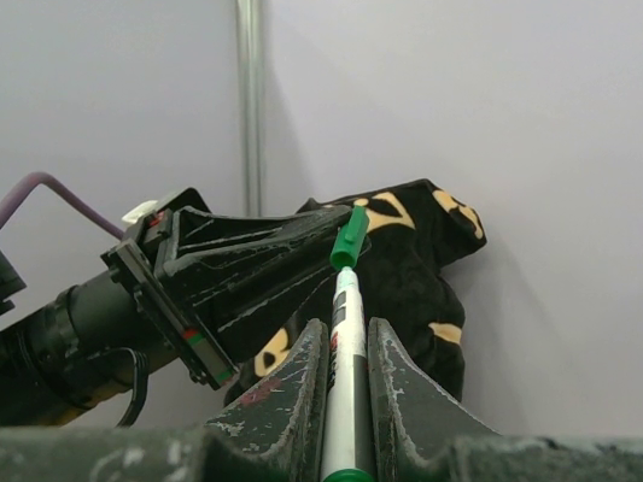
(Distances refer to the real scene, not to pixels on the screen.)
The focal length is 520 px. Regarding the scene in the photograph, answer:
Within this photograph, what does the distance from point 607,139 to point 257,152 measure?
59.0 centimetres

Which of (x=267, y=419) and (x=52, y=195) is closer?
(x=267, y=419)

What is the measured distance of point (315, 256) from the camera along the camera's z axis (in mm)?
237

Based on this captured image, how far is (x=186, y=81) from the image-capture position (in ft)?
2.850

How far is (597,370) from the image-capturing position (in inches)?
25.86

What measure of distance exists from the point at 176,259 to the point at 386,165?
2.140ft

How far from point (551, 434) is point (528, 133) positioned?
1.386 ft

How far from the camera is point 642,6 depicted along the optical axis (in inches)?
24.21

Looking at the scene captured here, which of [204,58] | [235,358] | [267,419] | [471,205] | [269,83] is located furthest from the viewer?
[269,83]

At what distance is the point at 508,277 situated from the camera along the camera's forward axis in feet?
2.385

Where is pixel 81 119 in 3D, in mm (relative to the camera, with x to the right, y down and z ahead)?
(-321, -163, 735)

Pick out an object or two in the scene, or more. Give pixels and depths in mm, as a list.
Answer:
- cap (348,236): 225 mm
- marker (344,363): 123 mm

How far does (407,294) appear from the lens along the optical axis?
0.690 m

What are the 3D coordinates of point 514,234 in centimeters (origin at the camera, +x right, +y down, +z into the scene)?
(27.5, -0.9, 72.0)

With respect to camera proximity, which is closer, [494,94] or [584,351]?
[584,351]

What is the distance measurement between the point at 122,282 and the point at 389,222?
495mm

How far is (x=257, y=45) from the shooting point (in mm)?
979

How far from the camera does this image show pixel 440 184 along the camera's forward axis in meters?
0.786
